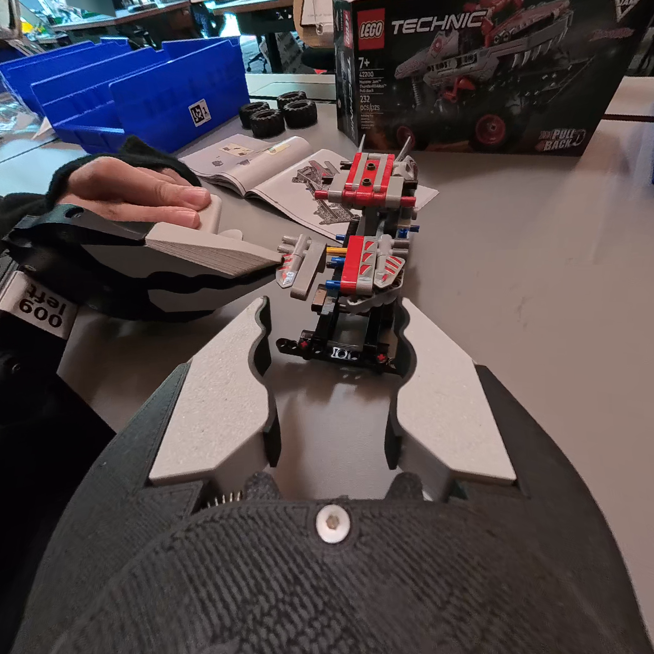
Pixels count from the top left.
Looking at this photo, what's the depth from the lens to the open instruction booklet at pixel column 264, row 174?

About 0.368 m from the camera.

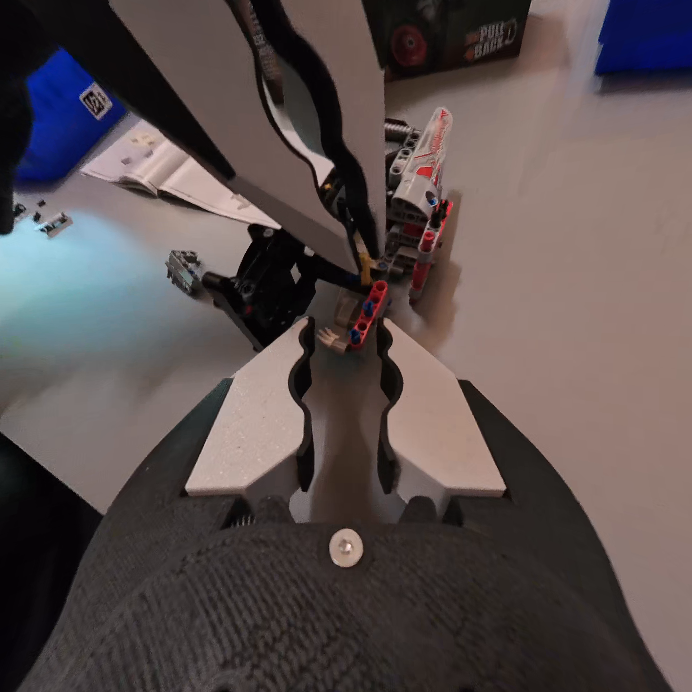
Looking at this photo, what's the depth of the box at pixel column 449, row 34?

About 0.266 m from the camera.

